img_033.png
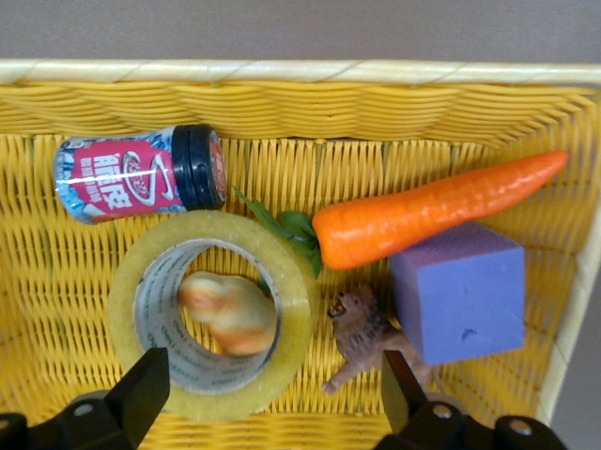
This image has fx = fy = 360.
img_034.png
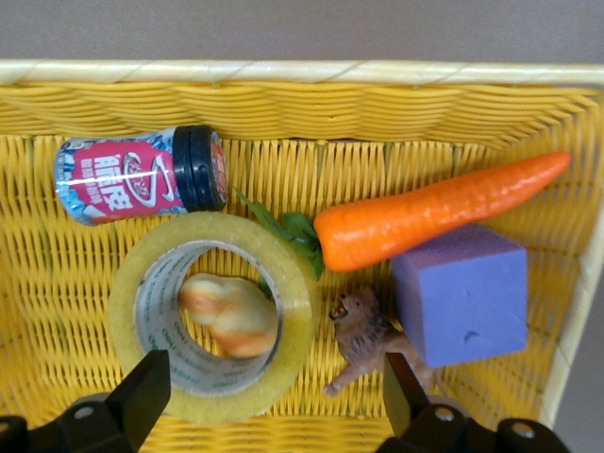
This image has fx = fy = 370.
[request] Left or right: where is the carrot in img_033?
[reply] right
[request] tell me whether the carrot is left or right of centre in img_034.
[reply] right
